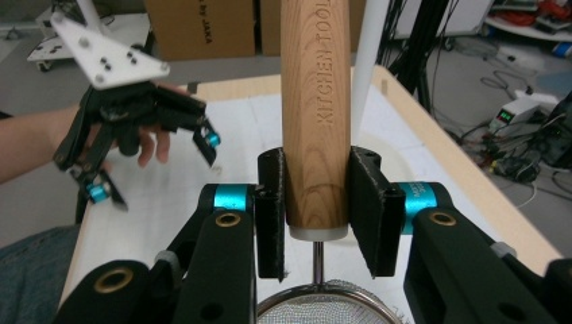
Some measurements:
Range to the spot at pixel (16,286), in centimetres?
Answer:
36
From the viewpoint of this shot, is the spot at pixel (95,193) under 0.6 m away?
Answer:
yes
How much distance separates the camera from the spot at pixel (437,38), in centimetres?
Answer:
206
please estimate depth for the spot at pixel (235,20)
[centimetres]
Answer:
176
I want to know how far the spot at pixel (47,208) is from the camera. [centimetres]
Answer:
112
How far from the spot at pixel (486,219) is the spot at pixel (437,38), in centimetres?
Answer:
208
